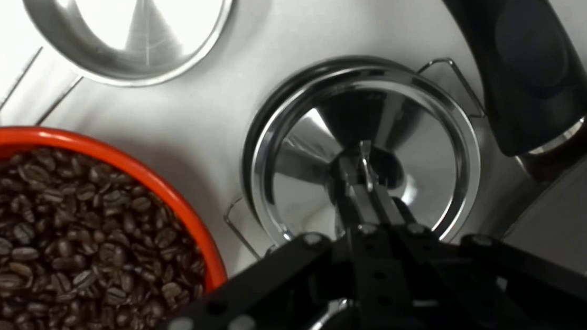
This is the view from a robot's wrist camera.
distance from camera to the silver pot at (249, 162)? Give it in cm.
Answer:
18.3
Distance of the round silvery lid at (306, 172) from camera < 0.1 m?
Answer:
no
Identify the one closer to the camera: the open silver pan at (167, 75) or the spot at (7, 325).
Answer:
open silver pan at (167, 75)
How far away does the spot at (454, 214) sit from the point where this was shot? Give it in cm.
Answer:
19.0
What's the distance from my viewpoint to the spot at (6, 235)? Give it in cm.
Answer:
20.2
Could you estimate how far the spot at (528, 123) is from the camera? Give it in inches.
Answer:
5.9
